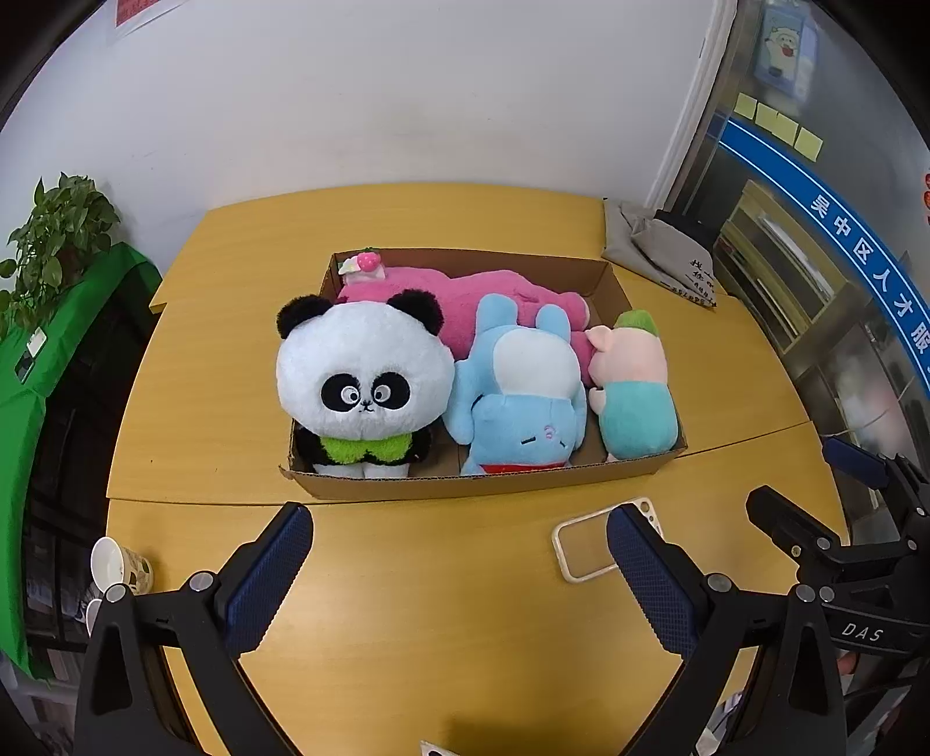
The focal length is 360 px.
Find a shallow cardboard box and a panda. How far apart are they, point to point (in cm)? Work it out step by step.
Shallow cardboard box: pixel (465, 486), depth ≈ 35.6 cm
Panda: pixel (364, 378), depth ≈ 28.1 cm
Difference across the image ≈ 13.3 cm
Depth difference = 35.6 - 28.1 = 7.5 cm
Straight-line distance = sqrt(difference across the image^2 + depth difference^2) = sqrt(13.3^2 + 7.5^2) = 15.3 cm
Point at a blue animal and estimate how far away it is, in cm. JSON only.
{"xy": [523, 396], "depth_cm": 34.9}
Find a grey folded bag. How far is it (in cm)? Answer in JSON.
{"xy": [663, 253], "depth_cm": 68.7}
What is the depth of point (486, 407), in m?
0.360
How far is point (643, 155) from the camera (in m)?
0.766
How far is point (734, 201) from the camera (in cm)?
69.6
